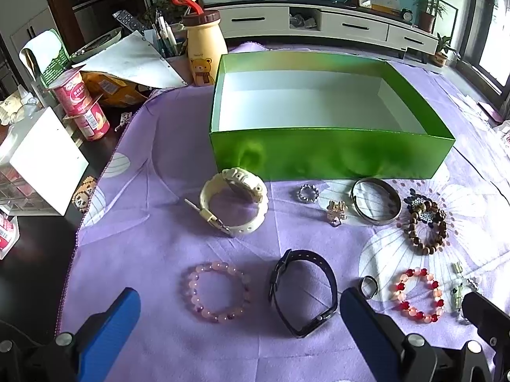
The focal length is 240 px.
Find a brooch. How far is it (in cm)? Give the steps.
Position in the image: (337, 211)
Edges: (336, 202), (336, 227)
Apparent span = 227 − 202 = 25 px
Real span ≈ 2.4 cm
Distance from the camera = focal length × real span ÷ apparent span = 240 × 2.4 ÷ 25 = 23.0 cm
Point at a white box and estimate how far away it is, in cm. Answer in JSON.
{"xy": [42, 159], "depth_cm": 22.1}
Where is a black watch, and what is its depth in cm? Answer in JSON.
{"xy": [302, 291], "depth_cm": 19.8}
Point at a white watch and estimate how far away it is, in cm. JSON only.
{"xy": [235, 201], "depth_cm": 25.1}
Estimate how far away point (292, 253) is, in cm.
20.0
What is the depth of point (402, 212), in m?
0.225
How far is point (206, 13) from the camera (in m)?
0.284
